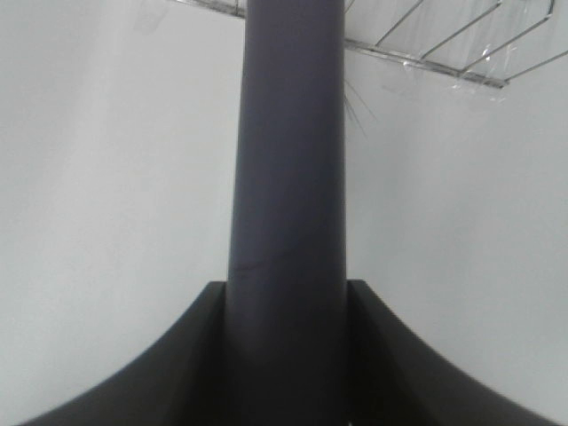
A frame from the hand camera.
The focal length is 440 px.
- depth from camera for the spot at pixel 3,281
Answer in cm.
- About 32.1 centimetres from the camera.
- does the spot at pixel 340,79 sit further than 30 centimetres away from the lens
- No
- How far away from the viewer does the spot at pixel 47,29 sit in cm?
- The depth is 31.9 centimetres.
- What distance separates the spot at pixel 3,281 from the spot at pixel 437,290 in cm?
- Just about 33.0 centimetres.
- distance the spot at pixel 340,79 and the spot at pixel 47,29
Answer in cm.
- That's roughly 28.0 centimetres.
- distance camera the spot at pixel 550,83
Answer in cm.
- I'd say 37.2 centimetres.
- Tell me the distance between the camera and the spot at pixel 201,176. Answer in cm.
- The depth is 33.6 centimetres.
